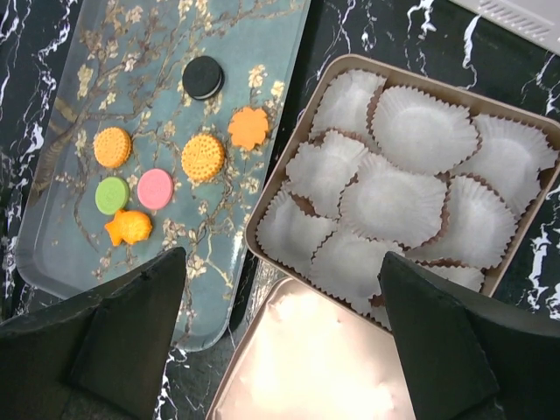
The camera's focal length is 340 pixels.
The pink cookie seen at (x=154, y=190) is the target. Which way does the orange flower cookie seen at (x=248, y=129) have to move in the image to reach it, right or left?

Left.

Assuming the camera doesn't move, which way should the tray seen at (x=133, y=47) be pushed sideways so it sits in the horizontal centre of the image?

Right.

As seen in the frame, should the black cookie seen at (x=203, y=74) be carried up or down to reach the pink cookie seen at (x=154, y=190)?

Down.

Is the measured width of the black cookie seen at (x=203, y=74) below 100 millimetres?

Yes.

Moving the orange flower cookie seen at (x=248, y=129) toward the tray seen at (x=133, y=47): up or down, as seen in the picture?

Up.

